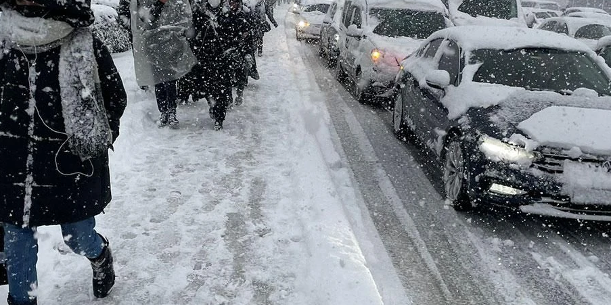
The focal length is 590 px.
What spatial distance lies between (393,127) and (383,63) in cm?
172

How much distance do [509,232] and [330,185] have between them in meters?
1.66

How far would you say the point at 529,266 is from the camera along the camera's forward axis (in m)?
4.31

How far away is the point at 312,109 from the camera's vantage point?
949 cm

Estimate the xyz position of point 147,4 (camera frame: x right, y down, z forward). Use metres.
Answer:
(-1.92, -1.80, 7.19)

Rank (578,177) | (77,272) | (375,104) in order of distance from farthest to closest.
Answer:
(375,104)
(578,177)
(77,272)

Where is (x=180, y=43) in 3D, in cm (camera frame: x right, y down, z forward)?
(-157, -137, 742)

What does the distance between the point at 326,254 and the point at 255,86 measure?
763cm

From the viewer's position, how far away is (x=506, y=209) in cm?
486

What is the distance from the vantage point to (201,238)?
437 centimetres

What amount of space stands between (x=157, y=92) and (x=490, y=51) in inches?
161

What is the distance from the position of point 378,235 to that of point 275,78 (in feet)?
26.8

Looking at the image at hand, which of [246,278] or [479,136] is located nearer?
[246,278]

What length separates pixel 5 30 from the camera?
254 centimetres

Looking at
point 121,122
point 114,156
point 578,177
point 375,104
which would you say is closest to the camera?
point 578,177

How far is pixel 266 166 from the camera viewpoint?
6266mm

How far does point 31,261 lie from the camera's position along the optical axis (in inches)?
109

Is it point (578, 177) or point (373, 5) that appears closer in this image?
point (578, 177)

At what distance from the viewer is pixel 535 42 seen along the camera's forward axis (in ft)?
20.8

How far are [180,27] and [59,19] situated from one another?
16.3 feet

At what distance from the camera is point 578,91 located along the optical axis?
568 cm

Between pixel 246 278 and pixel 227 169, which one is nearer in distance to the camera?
pixel 246 278

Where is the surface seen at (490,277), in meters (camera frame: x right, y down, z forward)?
(1.27, 0.86, 4.10)
